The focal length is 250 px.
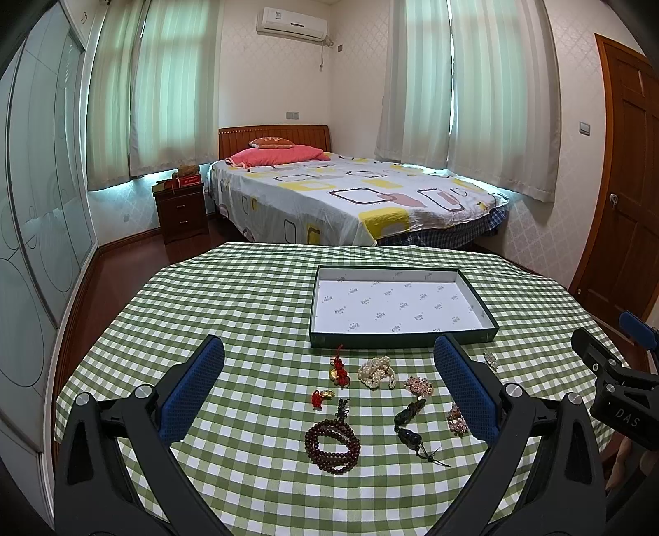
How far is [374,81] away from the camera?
205.4 centimetres

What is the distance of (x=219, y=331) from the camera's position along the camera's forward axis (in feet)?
1.321

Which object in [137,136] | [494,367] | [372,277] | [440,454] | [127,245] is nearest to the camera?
[440,454]

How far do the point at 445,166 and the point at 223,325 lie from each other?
6.625 feet

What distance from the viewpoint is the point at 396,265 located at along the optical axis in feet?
1.972

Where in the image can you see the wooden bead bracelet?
[332,446]

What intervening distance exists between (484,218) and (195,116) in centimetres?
250.2

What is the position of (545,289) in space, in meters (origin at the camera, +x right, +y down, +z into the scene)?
(0.607, 0.067, 0.521)

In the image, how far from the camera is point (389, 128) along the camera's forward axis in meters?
2.037

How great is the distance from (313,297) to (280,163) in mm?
1922

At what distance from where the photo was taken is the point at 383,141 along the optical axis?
2.178m

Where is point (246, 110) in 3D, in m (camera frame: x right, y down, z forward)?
(-0.869, -1.619, 2.195)

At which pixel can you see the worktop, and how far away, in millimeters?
(247, 297), 495 millimeters

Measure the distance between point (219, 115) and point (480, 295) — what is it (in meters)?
2.636

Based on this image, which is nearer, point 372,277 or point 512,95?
point 372,277

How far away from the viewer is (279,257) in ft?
2.094

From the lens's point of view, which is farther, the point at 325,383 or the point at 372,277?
the point at 372,277

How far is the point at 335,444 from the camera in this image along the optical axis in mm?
243

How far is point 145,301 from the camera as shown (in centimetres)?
45.9
